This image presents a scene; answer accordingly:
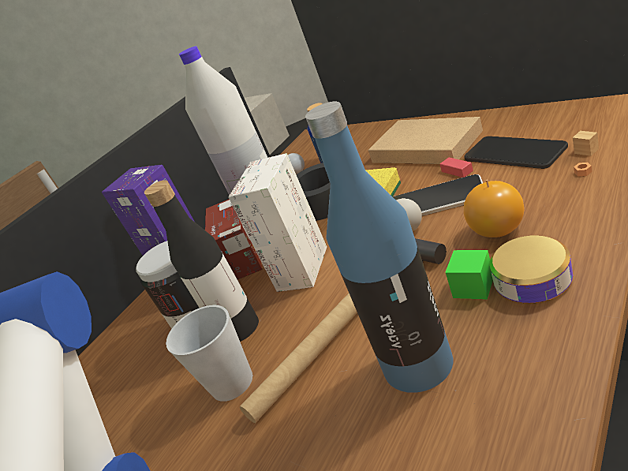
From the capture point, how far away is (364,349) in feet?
2.106

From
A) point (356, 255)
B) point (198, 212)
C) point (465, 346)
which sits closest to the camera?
point (356, 255)

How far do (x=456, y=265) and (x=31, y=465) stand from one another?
47.8 cm

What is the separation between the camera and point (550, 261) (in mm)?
601

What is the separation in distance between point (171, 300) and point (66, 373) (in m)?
0.332

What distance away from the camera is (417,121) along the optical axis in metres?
1.035

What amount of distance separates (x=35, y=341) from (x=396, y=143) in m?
0.742

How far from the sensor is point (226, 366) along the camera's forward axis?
24.59 inches

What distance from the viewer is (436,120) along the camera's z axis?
3.307ft

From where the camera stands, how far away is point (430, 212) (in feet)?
2.684

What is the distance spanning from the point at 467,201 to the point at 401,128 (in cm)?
36.1

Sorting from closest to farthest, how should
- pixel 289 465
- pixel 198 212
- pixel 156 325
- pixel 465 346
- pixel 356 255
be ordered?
pixel 356 255, pixel 289 465, pixel 465 346, pixel 156 325, pixel 198 212

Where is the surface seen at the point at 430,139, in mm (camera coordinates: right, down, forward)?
(200, -165, 955)

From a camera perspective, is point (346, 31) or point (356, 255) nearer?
point (356, 255)

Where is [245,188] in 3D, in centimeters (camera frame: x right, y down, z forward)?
(-8.8, -6.1, 71.6)

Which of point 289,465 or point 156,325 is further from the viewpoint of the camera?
point 156,325

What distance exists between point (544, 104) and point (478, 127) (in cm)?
12.7

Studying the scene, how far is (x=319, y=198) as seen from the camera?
90.0 centimetres

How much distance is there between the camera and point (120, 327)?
87.1 cm

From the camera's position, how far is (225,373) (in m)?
0.628

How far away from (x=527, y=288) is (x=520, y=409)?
0.454 ft

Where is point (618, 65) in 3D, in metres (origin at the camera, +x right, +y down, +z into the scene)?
(0.552, -0.309, 1.008)

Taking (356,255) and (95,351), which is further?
(95,351)
